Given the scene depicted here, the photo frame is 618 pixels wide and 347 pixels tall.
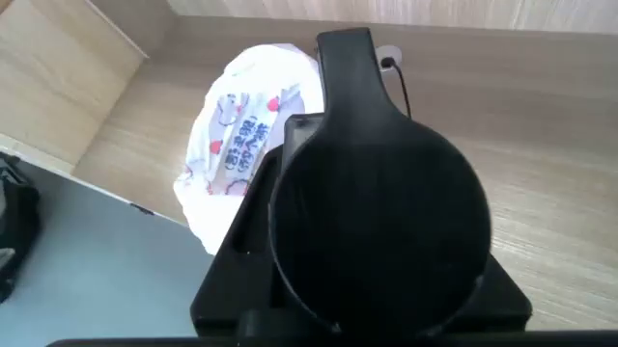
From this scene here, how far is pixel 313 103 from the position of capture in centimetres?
52.7

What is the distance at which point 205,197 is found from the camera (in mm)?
521

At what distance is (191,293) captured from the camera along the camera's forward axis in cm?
115.9

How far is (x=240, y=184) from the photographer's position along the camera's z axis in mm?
549

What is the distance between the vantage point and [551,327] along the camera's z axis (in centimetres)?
35.4

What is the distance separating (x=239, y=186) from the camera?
0.548 metres

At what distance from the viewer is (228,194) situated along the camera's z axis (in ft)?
1.779

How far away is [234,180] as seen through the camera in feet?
1.812
